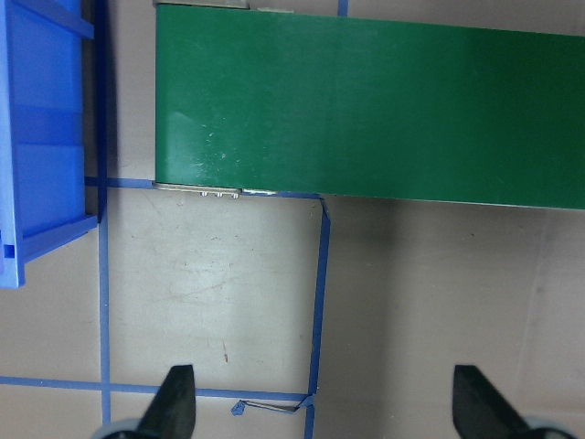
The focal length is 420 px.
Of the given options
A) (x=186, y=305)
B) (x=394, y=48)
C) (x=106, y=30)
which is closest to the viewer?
(x=394, y=48)

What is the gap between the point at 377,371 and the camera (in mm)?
493

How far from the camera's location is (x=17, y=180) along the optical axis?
1.043 ft

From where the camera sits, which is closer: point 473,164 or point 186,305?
point 473,164

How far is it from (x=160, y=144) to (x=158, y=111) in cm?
2.9

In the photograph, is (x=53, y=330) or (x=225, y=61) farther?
(x=53, y=330)

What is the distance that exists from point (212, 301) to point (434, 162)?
278 mm

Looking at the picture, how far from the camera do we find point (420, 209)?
46.0 centimetres

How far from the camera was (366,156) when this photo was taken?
1.252 feet

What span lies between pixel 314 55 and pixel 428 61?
0.324 feet

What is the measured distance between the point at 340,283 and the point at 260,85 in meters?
0.229

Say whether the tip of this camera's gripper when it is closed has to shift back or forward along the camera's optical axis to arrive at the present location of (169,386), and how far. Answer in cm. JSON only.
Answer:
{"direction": "back", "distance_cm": 3.2}

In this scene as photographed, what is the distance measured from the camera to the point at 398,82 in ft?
1.218

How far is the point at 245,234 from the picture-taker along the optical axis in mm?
463

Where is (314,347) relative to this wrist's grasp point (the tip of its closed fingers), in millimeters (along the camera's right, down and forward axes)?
(11, 87, 327)

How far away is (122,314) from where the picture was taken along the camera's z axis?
0.478 meters

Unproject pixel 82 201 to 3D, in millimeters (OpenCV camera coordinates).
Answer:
(-222, -21, 443)

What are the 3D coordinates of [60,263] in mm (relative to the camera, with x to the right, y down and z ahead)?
(-258, 47, 467)

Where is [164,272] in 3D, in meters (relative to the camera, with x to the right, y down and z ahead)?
(-0.145, 0.056, 0.470)

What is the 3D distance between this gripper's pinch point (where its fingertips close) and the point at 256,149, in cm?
25.5

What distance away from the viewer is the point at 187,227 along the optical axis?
18.14 inches

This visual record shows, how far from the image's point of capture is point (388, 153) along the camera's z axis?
381 mm

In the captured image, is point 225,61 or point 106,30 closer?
point 225,61

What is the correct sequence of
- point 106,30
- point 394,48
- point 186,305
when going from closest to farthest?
point 394,48 → point 106,30 → point 186,305

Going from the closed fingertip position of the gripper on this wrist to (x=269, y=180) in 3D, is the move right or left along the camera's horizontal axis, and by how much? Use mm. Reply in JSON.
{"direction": "left", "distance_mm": 36}

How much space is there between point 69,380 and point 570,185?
569 mm

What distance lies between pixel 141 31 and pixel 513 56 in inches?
13.82
